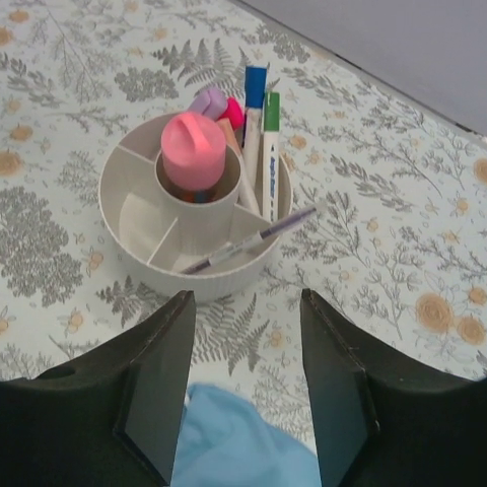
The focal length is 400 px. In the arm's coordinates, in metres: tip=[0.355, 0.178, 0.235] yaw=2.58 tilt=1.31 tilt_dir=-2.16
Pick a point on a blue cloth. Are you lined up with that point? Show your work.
Blue cloth: pixel (226, 448)
Where the gripper would land if lowered straight down: (218, 376)
Error right in the image ≈ 0.008 m
Error up in the image ≈ -0.056 m
Image right, in the arm's axes = (cos(yaw), sin(yaw)) = (cos(2.58), sin(2.58)) = (-0.846, 0.533)
Image up, in the arm's axes = (-sin(yaw), cos(yaw)) = (-0.533, -0.846)
Move = error right × image right + error up × image up = 0.008 × (-0.846, 0.533) + (-0.056) × (-0.533, -0.846) = (0.023, 0.052) m
New position = tip + move = (0.355, 0.178) + (0.023, 0.052) = (0.378, 0.230) m
Distance to move = √(0.023² + 0.052²) = 0.057 m
Lined up (within 0.02 m)? 0.057 ≥ 0.02, so no
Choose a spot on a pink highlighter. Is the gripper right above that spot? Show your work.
Pink highlighter: pixel (193, 141)
Where the gripper would land if lowered straight down: (218, 376)
Error right in the image ≈ -0.029 m
Error up in the image ≈ 0.117 m
Image right, in the arm's axes = (cos(yaw), sin(yaw)) = (cos(2.58), sin(2.58)) = (-0.846, 0.533)
Image up, in the arm's axes = (-sin(yaw), cos(yaw)) = (-0.533, -0.846)
Move = error right × image right + error up × image up = -0.029 × (-0.846, 0.533) + 0.117 × (-0.533, -0.846) = (-0.038, -0.114) m
New position = tip + move = (0.355, 0.178) + (-0.038, -0.114) = (0.317, 0.064) m
Distance to move = √((-0.038)² + (-0.114)²) = 0.120 m
Lined up (within 0.02 m)? 0.120 ≥ 0.02, so no
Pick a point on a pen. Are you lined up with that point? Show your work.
Pen: pixel (298, 217)
Where the gripper would land if lowered straight down: (218, 376)
Error right in the image ≈ 0.049 m
Error up in the image ≈ 0.097 m
Image right, in the arm's axes = (cos(yaw), sin(yaw)) = (cos(2.58), sin(2.58)) = (-0.846, 0.533)
Image up, in the arm's axes = (-sin(yaw), cos(yaw)) = (-0.533, -0.846)
Move = error right × image right + error up × image up = 0.049 × (-0.846, 0.533) + 0.097 × (-0.533, -0.846) = (-0.093, -0.056) m
New position = tip + move = (0.355, 0.178) + (-0.093, -0.056) = (0.262, 0.122) m
Distance to move = √((-0.093)² + (-0.056)²) = 0.109 m
Lined up (within 0.02 m)? 0.109 ≥ 0.02, so no
